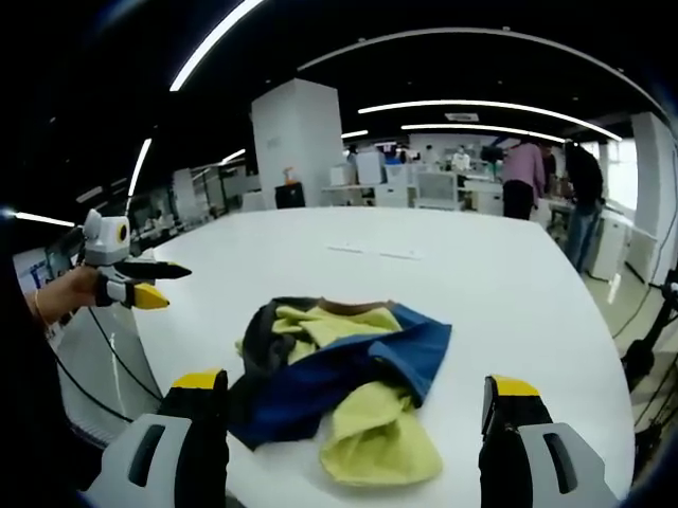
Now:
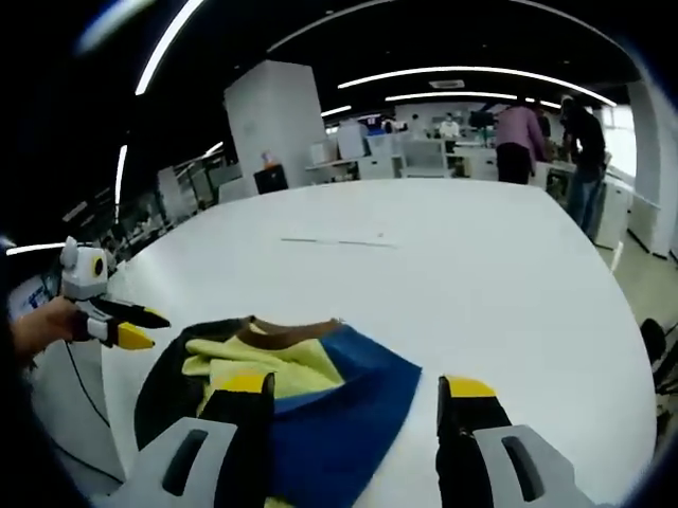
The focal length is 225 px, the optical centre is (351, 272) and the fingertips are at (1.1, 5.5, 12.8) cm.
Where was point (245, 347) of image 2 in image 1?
[325, 313]
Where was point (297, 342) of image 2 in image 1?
[369, 310]
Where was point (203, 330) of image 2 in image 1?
[289, 301]
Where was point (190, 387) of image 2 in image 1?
[282, 341]
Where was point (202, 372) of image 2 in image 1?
[291, 330]
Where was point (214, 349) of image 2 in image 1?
[302, 314]
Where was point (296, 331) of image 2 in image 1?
[365, 304]
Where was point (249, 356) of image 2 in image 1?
[333, 318]
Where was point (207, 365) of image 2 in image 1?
[295, 325]
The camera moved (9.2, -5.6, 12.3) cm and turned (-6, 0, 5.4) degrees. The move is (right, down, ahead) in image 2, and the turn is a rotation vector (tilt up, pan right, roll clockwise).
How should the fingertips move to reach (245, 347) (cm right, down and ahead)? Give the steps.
Same point in image 1: (325, 313)
Lens distortion: too large to triangulate
Depth ~ 23.2 cm
Right of the camera ~ -12.4 cm
Down from the camera ~ 8.8 cm
From the fingertips = (right, down, depth) - fingertips = (-12.4, 8.8, 23.2) - (1.1, 5.5, 12.8) = (-13.5, 3.3, 10.4) cm
Is that point where the fingertips would close? no
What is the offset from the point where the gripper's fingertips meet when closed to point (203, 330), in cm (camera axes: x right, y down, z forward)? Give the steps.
Same point in image 1: (289, 301)
Lens distortion: too large to triangulate
Depth ~ 24.4 cm
Right of the camera ~ -19.5 cm
Down from the camera ~ 7.7 cm
From the fingertips = (right, down, depth) - fingertips = (-19.5, 7.7, 24.4) - (1.1, 5.5, 12.8) = (-20.6, 2.2, 11.6) cm
Is that point where the fingertips would close? no
